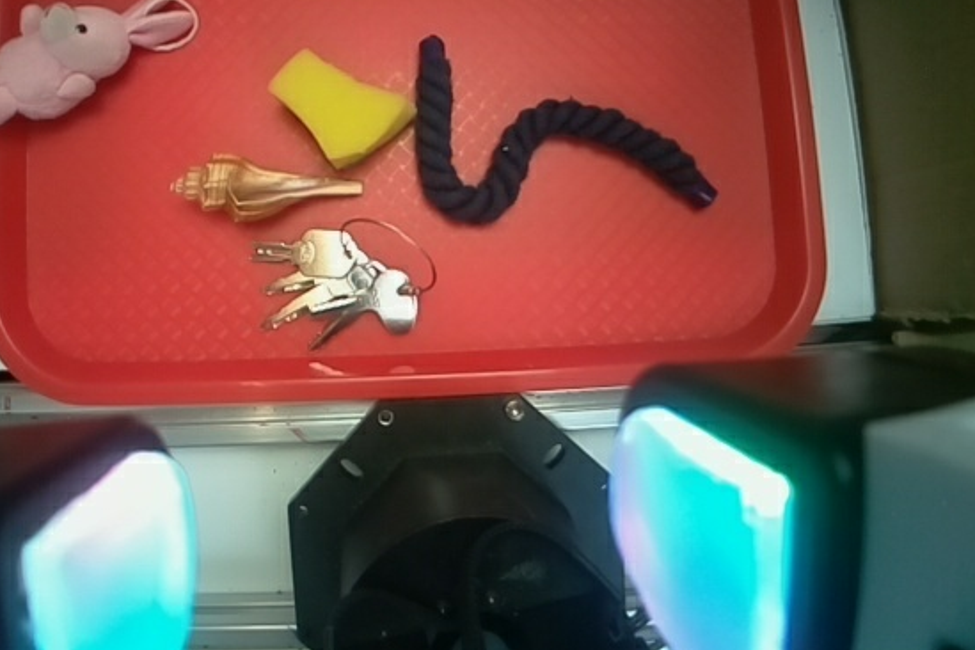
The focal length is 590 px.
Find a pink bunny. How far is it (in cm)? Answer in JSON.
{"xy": [48, 68], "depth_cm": 26.3}
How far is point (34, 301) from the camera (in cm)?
28.3
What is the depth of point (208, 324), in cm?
28.1
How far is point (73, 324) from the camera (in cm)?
28.2
